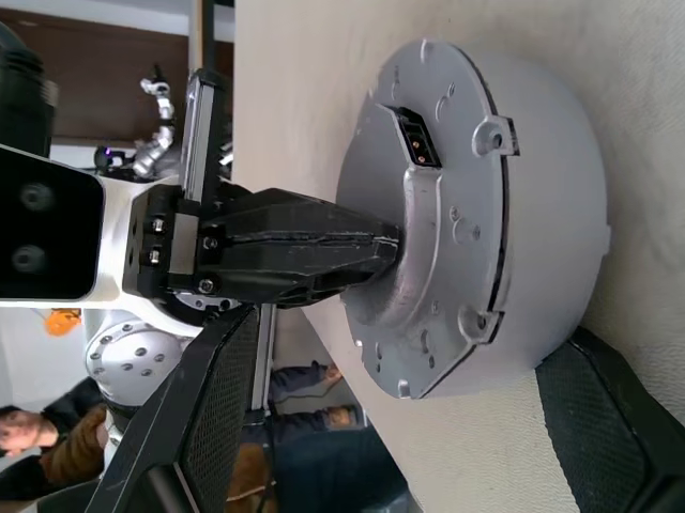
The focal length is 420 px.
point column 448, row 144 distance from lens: 8 centimetres.
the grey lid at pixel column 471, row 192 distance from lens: 8 centimetres.
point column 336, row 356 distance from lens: 25 centimetres.
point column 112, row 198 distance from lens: 13 centimetres.
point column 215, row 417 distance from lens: 7 centimetres.
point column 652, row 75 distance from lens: 8 centimetres.
